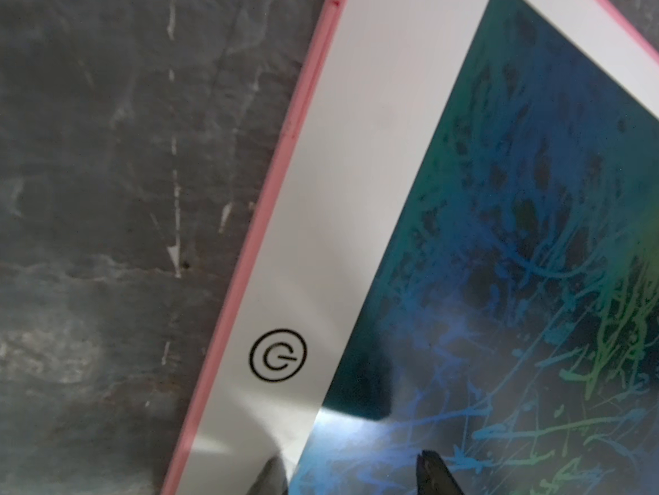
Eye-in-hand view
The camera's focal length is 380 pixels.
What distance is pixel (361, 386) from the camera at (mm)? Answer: It's roughly 96 millimetres from the lens.
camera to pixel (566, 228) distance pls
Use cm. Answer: The camera is 10.1 centimetres from pixel (566, 228).
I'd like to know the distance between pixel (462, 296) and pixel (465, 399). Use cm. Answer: Best guess: 3.2 centimetres.
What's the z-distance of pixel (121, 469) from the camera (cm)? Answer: Roughly 8.5 centimetres from the viewpoint.
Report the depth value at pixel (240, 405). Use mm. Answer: Estimated at 87 millimetres.
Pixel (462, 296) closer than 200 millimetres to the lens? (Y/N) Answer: Y
